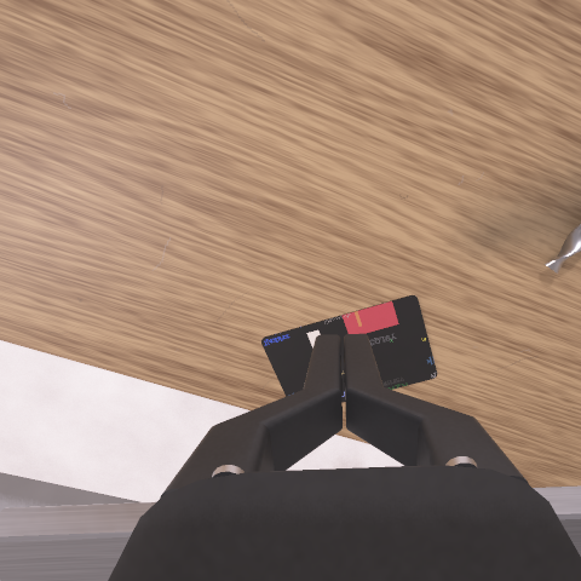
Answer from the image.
- nearer jaws the spot at pixel <36, 276> vs the card at <386, 334>: The card at <386, 334>.
- the spot at pixel <226, 70> lateral offset from jaws: 5 centimetres left.
- Vertical direction from the tool axis to the spot at pixel <226, 70> in wrist view: Up.
